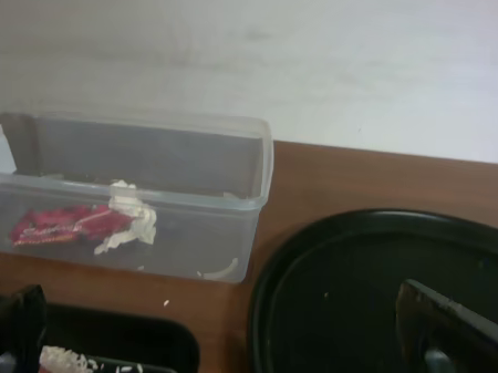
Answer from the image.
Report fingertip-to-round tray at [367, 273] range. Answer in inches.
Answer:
11.9
